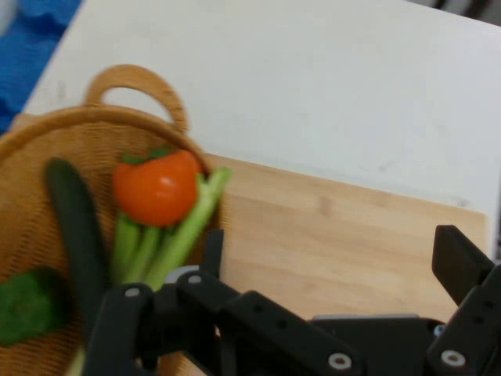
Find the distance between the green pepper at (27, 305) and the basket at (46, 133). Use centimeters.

18.2

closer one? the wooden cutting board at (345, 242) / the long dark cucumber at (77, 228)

long dark cucumber

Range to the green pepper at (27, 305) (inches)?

16.2

